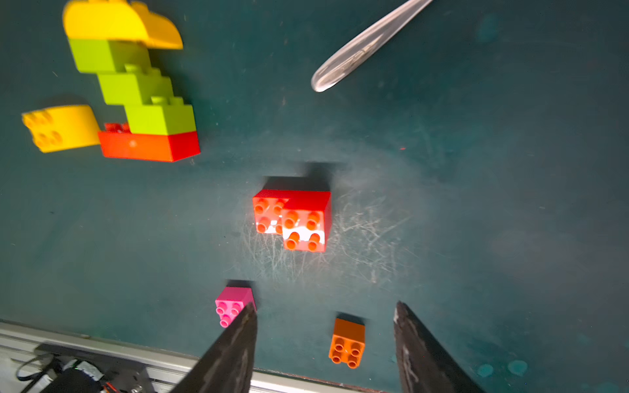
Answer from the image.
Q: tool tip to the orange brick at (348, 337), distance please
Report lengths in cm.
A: Distance is 14.8 cm.
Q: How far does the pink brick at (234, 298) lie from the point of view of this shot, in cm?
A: About 22.7 cm from the camera.
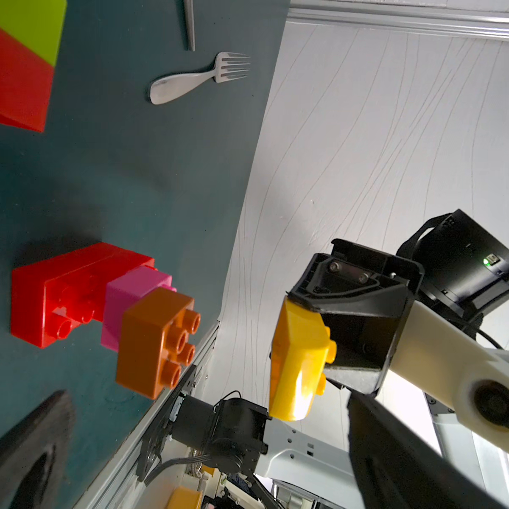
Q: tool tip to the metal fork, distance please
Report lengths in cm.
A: Distance is 35.4 cm.
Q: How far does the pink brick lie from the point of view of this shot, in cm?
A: About 13.7 cm from the camera.
